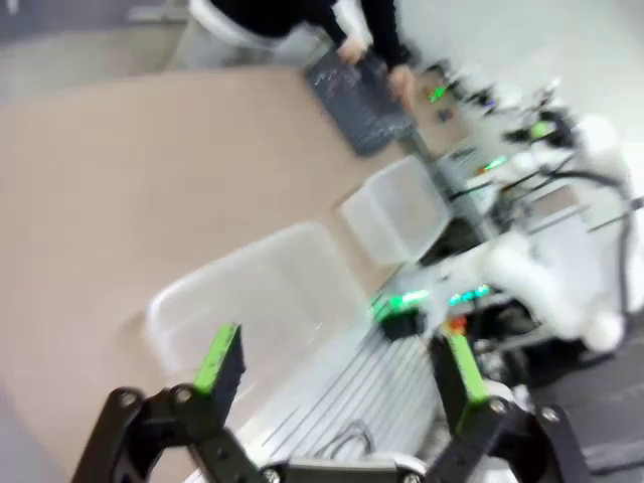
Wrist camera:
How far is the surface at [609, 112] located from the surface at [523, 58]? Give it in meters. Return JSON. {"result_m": 0.76}
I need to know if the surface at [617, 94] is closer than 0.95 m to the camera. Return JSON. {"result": false}
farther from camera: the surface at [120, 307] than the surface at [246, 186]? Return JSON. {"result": false}
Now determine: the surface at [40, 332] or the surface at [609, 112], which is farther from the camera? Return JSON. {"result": "surface at [609, 112]"}
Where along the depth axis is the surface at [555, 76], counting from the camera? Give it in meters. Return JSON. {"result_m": 2.07}
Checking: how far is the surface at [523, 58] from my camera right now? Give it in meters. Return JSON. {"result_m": 2.15}
